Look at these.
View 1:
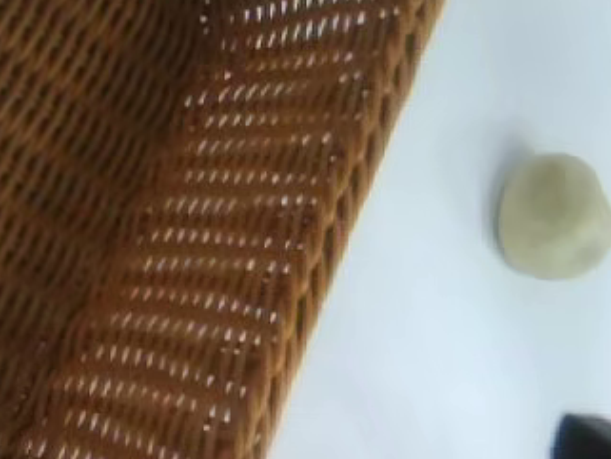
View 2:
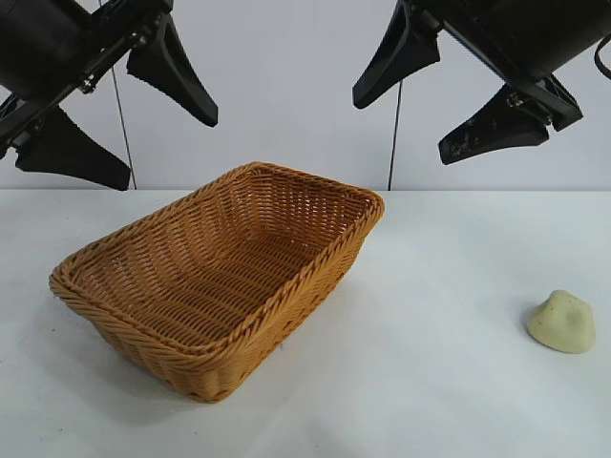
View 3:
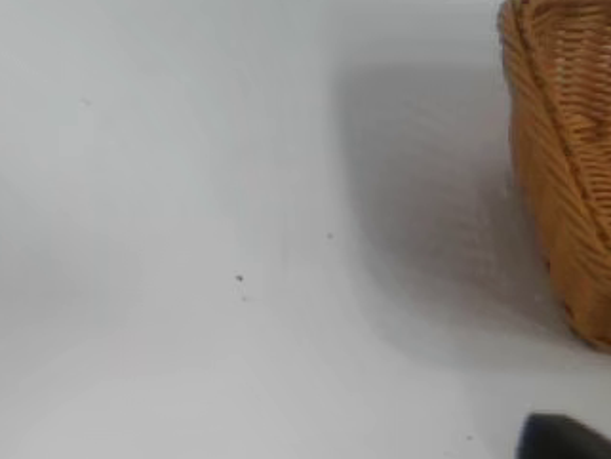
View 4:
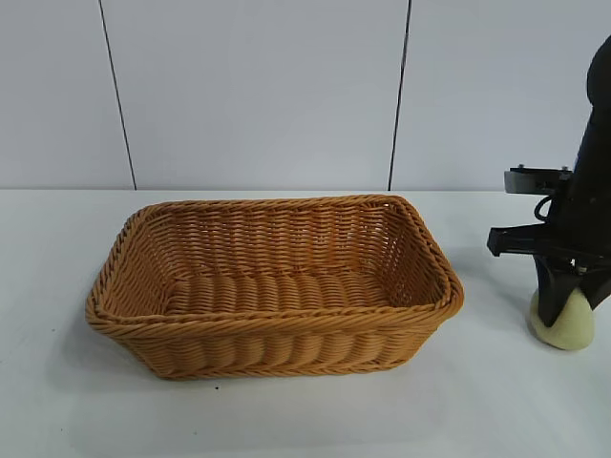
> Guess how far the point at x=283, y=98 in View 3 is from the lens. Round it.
About 55 centimeters
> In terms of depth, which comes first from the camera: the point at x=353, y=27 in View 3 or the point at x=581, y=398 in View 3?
The point at x=581, y=398 in View 3
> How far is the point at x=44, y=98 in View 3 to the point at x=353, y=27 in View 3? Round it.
About 19 centimeters
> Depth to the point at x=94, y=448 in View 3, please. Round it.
About 39 centimeters
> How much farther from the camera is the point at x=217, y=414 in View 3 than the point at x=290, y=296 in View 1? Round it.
14 centimeters
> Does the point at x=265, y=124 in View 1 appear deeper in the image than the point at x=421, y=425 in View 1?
Nope
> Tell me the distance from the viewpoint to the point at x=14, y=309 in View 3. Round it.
About 43 centimeters
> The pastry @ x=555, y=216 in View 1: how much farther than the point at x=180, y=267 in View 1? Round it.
About 16 centimeters
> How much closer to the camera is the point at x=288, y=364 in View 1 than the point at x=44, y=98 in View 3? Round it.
26 centimeters
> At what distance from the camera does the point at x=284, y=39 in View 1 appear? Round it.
About 34 centimeters
